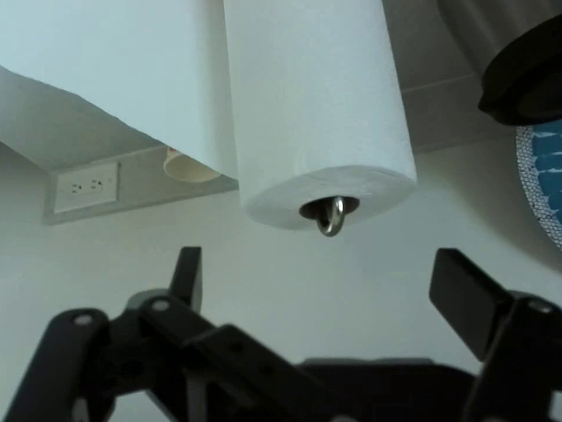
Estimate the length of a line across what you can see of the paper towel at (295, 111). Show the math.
True size ≈ 11.7 cm
Endpoints: (233, 117), (401, 102)
Size in the image = sqrt((401 - 233)^2 + (117 - 102)^2) = 169 px
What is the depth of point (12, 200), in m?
0.818
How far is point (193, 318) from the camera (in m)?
0.109
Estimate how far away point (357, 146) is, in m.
0.260
